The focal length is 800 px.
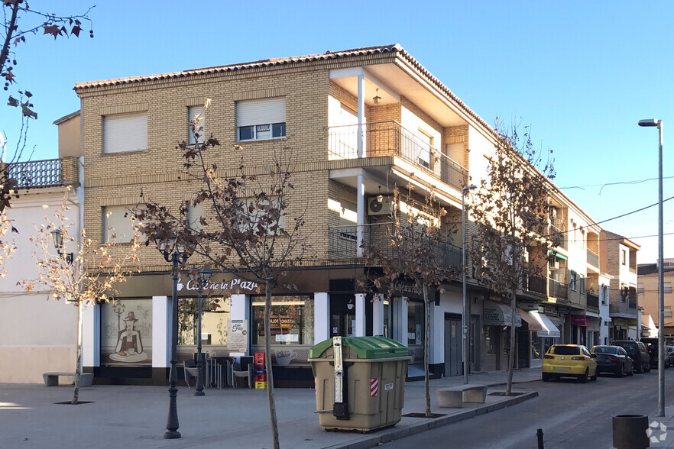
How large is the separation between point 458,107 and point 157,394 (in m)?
14.9

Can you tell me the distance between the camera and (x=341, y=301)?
24312 mm

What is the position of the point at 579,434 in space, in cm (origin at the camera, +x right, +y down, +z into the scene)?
(425, 368, 1409)

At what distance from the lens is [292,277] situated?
2414 centimetres

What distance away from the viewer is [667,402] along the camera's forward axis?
21328 mm

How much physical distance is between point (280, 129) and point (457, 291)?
34.2 ft

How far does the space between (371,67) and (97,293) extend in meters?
10.4

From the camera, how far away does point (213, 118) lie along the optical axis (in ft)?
83.7

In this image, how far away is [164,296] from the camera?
84.5ft

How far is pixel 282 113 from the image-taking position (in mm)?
24953

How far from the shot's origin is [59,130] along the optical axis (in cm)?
2844

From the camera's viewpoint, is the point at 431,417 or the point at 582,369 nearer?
the point at 431,417

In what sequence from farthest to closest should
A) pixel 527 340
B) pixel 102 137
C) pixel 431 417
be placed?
pixel 527 340
pixel 102 137
pixel 431 417

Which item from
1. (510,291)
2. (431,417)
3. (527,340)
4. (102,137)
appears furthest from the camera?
(527,340)

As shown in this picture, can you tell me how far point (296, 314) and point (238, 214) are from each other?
1332 centimetres

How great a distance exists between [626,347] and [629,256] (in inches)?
1399

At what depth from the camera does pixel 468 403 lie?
18891 millimetres

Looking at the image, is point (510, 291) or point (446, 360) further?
point (446, 360)

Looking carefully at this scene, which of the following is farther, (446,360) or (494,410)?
(446,360)

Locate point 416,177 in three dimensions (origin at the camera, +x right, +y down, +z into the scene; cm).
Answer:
(257, -151, 2586)

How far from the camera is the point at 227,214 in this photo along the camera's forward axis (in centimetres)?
1095

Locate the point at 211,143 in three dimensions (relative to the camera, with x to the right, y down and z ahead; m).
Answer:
(-1.69, -1.08, 10.78)

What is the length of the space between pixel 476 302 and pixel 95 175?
16.5 m
